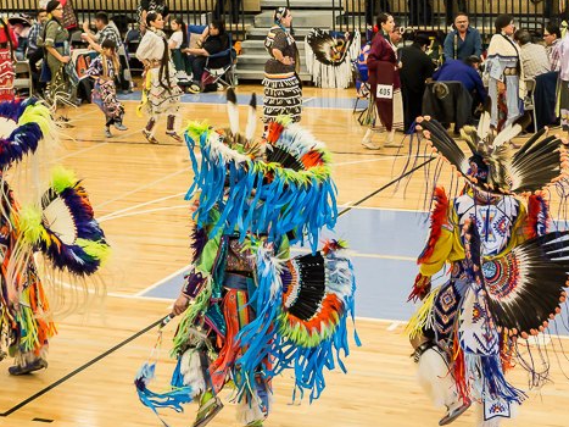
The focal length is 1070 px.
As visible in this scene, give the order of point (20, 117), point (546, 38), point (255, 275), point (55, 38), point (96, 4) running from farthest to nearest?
1. point (96, 4)
2. point (55, 38)
3. point (546, 38)
4. point (20, 117)
5. point (255, 275)

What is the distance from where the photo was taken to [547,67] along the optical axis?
12220mm

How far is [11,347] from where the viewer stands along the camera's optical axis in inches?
237

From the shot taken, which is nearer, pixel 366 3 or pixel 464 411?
pixel 464 411

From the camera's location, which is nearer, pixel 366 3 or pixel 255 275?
pixel 255 275

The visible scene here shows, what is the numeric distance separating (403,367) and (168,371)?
4.38ft

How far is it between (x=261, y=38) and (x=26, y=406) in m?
12.9

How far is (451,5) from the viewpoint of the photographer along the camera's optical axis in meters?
16.3

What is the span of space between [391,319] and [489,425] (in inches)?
72.4

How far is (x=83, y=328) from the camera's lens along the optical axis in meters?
6.86

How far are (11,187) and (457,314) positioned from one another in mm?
2490

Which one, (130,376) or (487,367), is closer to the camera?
(487,367)

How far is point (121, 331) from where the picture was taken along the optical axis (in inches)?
266

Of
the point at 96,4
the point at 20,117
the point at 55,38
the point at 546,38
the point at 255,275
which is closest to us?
the point at 255,275

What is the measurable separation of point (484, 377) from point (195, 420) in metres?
1.39

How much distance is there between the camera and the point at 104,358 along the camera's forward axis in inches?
249

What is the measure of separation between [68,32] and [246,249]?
442 inches

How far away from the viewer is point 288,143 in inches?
195

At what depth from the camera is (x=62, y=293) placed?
6.00 metres

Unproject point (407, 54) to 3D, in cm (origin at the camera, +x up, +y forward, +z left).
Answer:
(190, 1274, -147)

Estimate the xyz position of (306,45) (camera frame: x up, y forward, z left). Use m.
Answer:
(2.68, 17.07, -0.35)

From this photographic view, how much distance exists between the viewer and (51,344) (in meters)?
6.59

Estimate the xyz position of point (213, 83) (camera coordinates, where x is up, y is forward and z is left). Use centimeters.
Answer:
(199, 1645, 108)
